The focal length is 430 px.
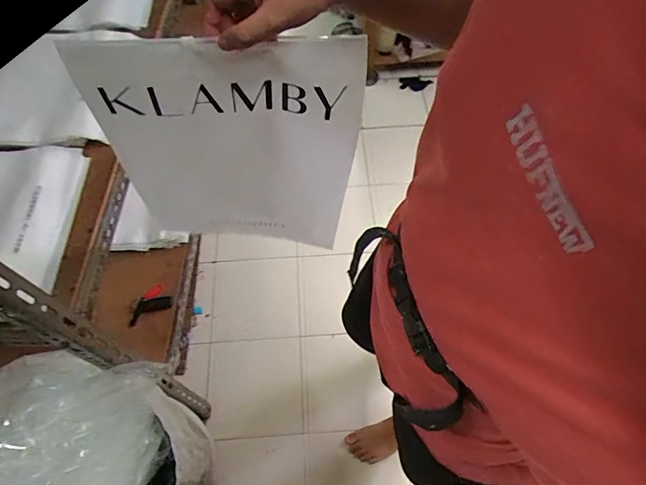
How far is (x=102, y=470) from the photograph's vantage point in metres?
0.703

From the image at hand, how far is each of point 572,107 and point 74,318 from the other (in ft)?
2.287

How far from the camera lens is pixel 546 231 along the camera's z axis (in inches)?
8.58

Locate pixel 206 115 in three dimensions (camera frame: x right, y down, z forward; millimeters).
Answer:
(-135, -147, 501)

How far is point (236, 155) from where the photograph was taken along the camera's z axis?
0.581m

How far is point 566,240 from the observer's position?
208 mm

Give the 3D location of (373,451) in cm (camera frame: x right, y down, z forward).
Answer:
(14.6, 61.0, 126.5)

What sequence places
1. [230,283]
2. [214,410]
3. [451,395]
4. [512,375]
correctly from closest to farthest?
1. [512,375]
2. [451,395]
3. [214,410]
4. [230,283]

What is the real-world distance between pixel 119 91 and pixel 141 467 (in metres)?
0.605

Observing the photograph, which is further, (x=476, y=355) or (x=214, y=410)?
(x=214, y=410)

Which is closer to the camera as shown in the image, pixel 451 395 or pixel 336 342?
pixel 451 395

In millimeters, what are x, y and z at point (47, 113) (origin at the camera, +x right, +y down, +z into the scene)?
(-549, -257, 866)

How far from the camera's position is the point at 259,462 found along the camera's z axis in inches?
50.75

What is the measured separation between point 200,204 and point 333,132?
24.8cm

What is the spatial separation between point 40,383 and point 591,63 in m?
0.914

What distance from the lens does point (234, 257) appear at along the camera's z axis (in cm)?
161.7

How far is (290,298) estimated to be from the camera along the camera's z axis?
1594mm

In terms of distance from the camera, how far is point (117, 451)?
27.78 inches

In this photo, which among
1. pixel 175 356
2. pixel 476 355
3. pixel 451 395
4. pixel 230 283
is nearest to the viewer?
pixel 476 355

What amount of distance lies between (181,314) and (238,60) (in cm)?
83.4

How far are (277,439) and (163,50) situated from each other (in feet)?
3.927

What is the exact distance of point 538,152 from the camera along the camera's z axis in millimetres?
214

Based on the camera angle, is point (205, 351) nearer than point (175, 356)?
No
